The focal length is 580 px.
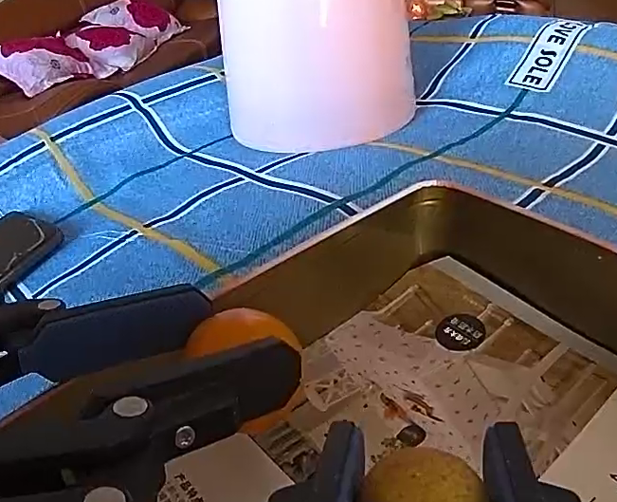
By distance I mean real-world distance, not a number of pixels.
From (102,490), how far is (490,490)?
0.066 m

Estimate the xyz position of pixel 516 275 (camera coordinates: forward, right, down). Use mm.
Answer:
(212, 79, 9)

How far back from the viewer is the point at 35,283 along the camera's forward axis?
0.298 meters

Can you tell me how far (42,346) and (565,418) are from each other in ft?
0.522

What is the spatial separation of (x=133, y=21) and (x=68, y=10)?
373 millimetres

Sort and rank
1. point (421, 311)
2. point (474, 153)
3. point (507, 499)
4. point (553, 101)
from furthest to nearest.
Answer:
point (553, 101) > point (474, 153) > point (421, 311) > point (507, 499)

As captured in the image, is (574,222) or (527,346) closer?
(527,346)

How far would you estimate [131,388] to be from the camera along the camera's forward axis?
113mm

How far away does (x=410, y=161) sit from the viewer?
1.130 ft

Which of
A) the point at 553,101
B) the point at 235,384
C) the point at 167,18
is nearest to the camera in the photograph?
the point at 235,384

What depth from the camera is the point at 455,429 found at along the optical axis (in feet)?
0.579

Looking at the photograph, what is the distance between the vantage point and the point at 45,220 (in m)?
0.340

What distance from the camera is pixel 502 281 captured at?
0.719 feet

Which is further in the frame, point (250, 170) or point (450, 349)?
point (250, 170)

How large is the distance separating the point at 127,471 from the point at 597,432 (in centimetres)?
14.2

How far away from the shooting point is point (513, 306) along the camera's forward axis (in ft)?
0.706

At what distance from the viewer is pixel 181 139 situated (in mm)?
433

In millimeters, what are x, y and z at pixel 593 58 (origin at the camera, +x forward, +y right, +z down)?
(368, 200, -144)

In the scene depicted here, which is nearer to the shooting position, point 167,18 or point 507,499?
point 507,499

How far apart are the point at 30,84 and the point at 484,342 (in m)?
2.206

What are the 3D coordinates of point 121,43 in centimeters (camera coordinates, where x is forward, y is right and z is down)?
(240.3, -86.1, -91.9)

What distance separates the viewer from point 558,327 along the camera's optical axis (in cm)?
20.3

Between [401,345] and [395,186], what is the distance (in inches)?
4.98
